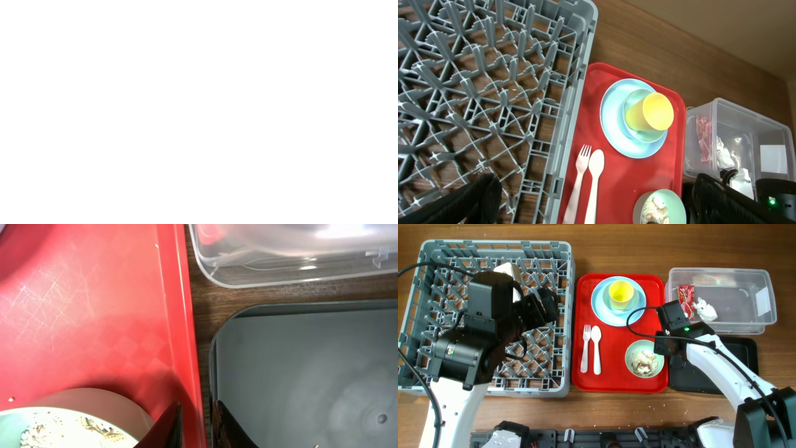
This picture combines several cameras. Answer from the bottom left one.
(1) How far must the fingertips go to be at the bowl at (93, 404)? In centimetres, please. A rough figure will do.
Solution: 6
